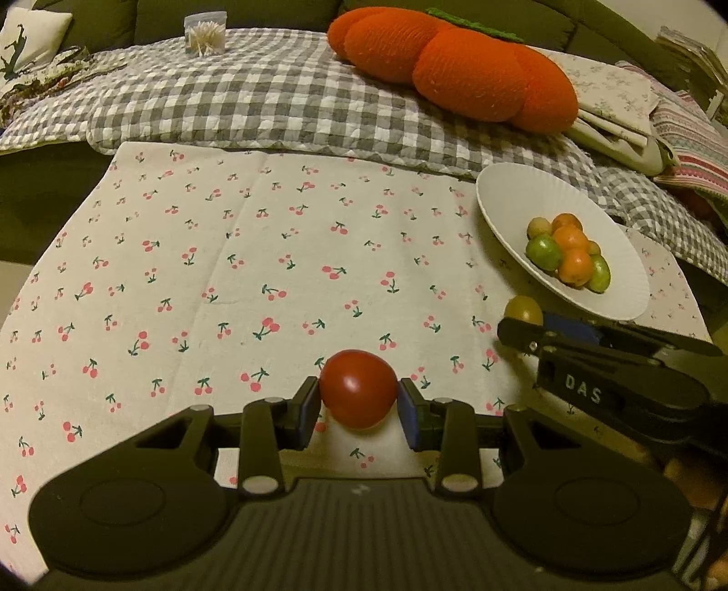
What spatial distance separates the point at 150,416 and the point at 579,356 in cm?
22.8

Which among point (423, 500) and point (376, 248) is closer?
point (423, 500)

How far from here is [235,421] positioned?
9.5 cm

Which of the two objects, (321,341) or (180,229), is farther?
(180,229)

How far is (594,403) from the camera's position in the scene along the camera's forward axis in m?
0.115

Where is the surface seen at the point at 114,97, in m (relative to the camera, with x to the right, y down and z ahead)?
(-0.314, -0.267, 0.285)

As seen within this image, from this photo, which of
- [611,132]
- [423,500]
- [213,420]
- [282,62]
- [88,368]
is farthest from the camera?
[611,132]

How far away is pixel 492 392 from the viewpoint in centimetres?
20.7

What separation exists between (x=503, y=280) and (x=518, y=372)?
0.085m

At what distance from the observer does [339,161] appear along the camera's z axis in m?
0.327

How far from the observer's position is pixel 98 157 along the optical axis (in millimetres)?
307

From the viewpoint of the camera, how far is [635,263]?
0.913 ft

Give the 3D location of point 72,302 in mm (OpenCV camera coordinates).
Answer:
(-218, -3, 189)

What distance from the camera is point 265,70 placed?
0.320 m

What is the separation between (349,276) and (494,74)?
0.891 feet

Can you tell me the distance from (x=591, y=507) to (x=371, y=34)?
0.419m

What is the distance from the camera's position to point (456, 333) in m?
0.228

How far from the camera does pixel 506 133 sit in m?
0.361

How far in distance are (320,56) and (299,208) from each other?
30.8 cm

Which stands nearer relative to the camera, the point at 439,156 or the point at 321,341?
the point at 321,341

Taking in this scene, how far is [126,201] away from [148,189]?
0.026 metres

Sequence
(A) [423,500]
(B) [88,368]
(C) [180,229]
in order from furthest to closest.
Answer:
(C) [180,229] > (B) [88,368] > (A) [423,500]

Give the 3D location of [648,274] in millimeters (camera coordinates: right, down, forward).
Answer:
(388, -42, 331)
